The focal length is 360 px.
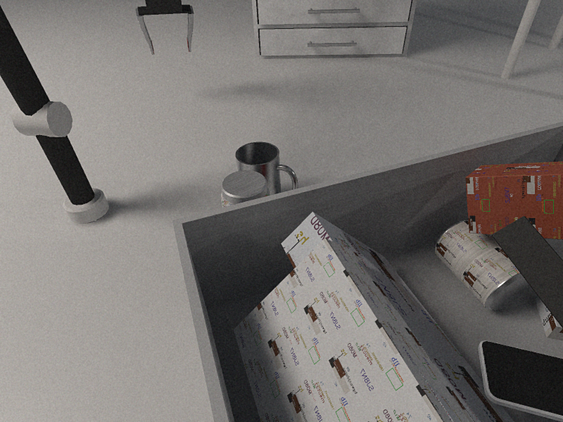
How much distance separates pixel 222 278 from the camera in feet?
1.56

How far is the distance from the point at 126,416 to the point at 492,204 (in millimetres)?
498

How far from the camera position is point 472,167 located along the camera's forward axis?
1.698 ft

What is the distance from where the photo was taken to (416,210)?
0.54 metres

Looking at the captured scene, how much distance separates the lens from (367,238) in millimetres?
534

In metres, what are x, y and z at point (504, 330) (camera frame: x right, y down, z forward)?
(0.290, 0.156, 0.470)

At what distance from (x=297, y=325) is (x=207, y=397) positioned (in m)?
0.17

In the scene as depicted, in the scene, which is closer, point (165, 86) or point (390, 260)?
point (390, 260)

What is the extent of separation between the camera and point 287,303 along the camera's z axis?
0.37 m

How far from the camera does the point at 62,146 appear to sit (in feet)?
1.89

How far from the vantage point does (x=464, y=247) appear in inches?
19.50

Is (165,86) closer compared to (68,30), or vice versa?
(165,86)

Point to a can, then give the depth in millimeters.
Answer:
(481, 266), 472 millimeters

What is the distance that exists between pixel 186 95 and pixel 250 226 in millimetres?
775

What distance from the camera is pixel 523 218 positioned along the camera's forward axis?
0.35m

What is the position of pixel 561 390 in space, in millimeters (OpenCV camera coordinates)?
(272, 175, 351)

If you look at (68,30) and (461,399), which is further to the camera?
(68,30)

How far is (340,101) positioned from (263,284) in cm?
67.1
